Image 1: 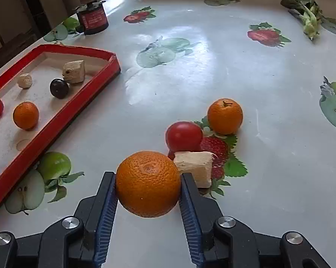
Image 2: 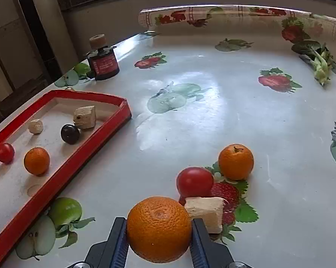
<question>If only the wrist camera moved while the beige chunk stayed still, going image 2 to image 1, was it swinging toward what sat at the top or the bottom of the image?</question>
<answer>the bottom</answer>
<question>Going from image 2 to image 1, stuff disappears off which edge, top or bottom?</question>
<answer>top</answer>
